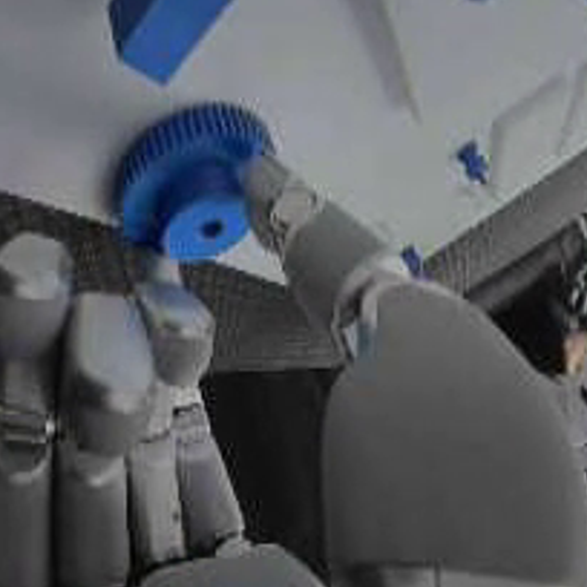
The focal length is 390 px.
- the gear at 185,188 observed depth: 0.114 metres
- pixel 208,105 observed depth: 0.115 metres
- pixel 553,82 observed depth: 0.185 metres
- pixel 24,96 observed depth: 0.081 metres
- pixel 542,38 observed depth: 0.145 metres
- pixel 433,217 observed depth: 0.287 metres
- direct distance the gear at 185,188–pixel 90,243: 0.063 metres
